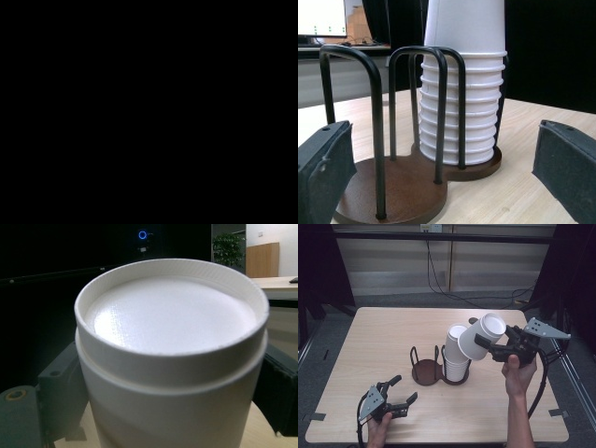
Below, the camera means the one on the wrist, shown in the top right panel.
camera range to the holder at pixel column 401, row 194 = 199 millimetres
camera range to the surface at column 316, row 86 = 1444 millimetres
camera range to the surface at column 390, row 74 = 235 millimetres
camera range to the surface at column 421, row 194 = 202 millimetres
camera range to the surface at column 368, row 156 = 285 millimetres
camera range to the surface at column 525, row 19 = 820 millimetres
